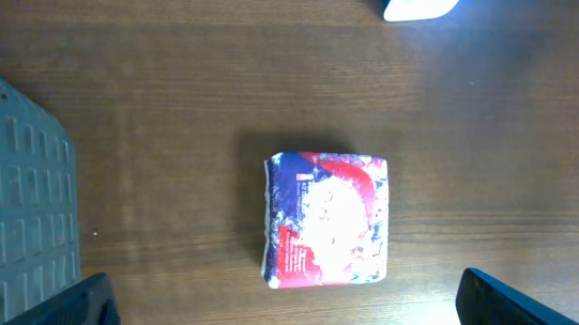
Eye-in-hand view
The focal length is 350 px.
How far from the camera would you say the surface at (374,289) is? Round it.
40 centimeters.
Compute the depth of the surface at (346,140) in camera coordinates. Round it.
41 centimeters.
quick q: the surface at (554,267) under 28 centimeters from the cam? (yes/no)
No.
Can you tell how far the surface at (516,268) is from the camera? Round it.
43 centimeters.
